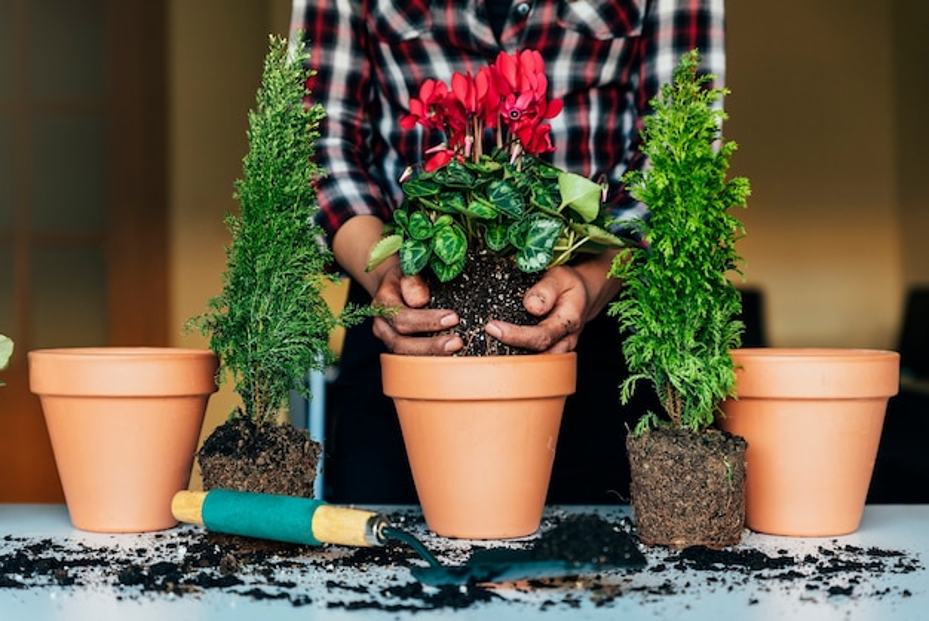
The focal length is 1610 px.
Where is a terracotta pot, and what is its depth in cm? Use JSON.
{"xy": [481, 437], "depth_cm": 119.1}
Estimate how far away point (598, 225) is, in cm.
127.2
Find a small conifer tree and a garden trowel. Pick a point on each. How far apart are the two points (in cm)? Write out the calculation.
Small conifer tree: at (275, 250), depth ≈ 121.2 cm
Garden trowel: at (376, 531), depth ≈ 110.6 cm
Gap in the image plane ≈ 21.3 cm
Depth gap = 121.2 - 110.6 = 10.6 cm
Straight-line distance = sqrt(gap in the image plane^2 + depth gap^2) = sqrt(21.3^2 + 10.6^2) = 23.8 cm
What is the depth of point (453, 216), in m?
1.255
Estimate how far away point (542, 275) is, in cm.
126.5
